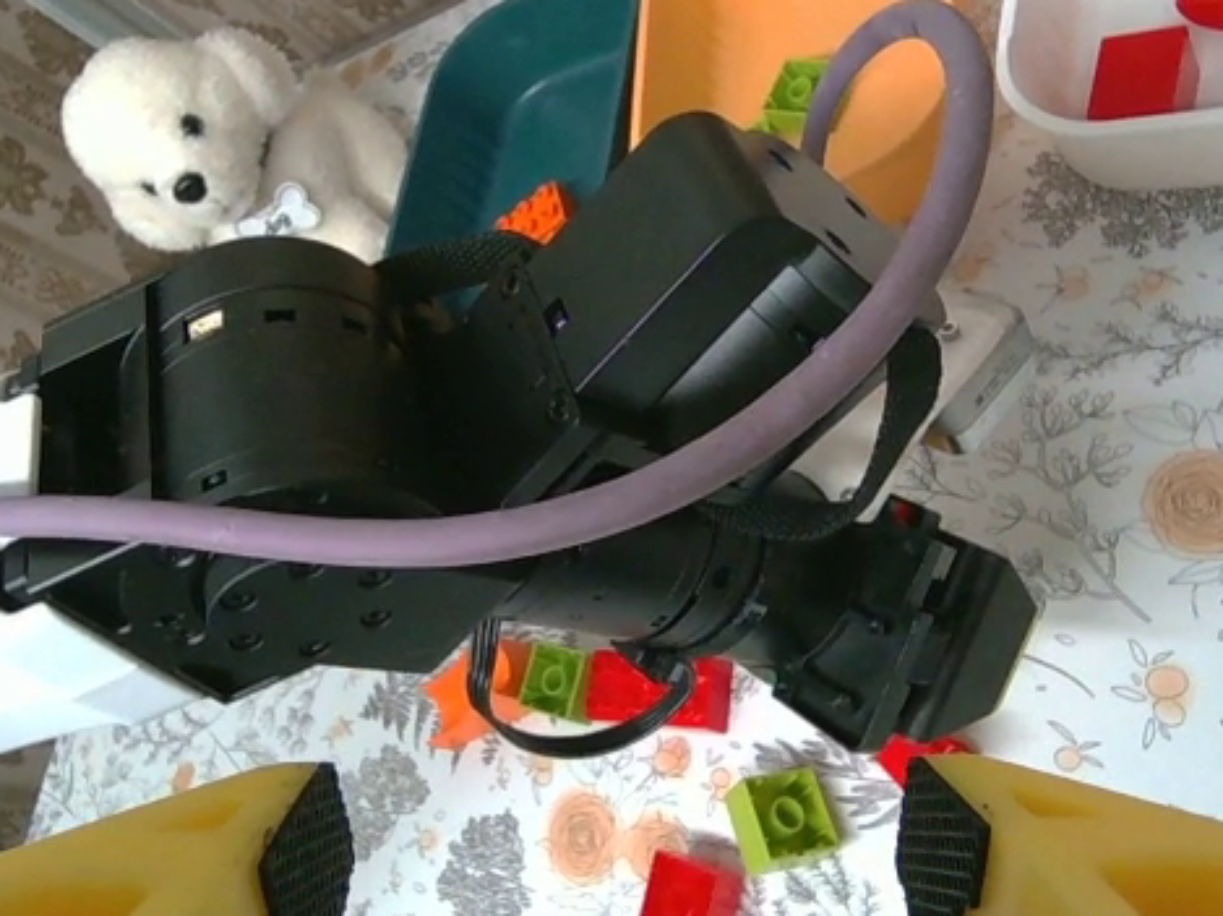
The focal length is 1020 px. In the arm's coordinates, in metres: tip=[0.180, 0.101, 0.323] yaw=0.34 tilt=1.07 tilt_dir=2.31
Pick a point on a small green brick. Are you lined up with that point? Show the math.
Small green brick: pixel (780, 815)
Spot straight below the gripper: (1206, 911)
Error right in the image ~ -0.136 m
Error up in the image ~ 0.039 m
Image right, in the arm's axes = (cos(yaw), sin(yaw)) = (cos(0.34), sin(0.34)) = (0.943, 0.333)
Image up, in the arm's axes = (-sin(yaw), cos(yaw)) = (-0.333, 0.943)
Move = error right * image right + error up * image up = -0.136 * (0.943, 0.333) + 0.039 * (-0.333, 0.943) = (-0.141, -0.009) m
New position = tip + move = (0.180, 0.101) + (-0.141, -0.009) = (0.039, 0.092) m
Length of the move = sqrt((-0.141)**2 + (-0.009)**2) = 0.141 m
Lined up (within 0.02 m)? 0.141 >= 0.02, so no
